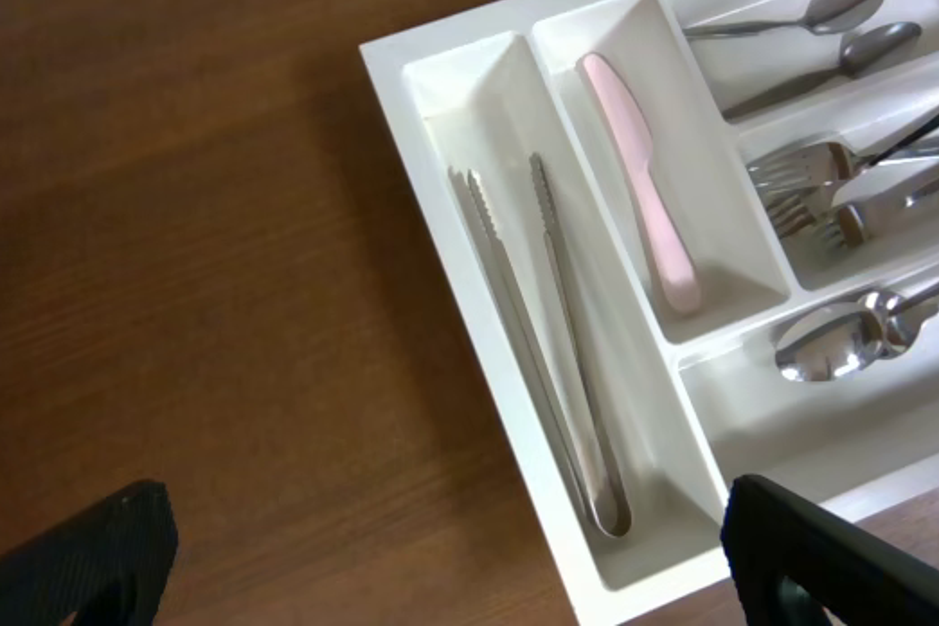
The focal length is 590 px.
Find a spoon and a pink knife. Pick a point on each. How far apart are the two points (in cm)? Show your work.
Spoon: at (885, 40), depth ≈ 37.7 cm
Pink knife: at (617, 103), depth ≈ 37.2 cm
Gap in the image plane ≈ 18.2 cm
Depth gap = 37.7 - 37.2 = 0.5 cm
Distance = √(gap in the image plane² + depth gap²) = √(18.2² + 0.5²) = 18.2 cm
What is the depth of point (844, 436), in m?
0.35
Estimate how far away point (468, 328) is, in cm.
30.7
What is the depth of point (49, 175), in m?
0.36
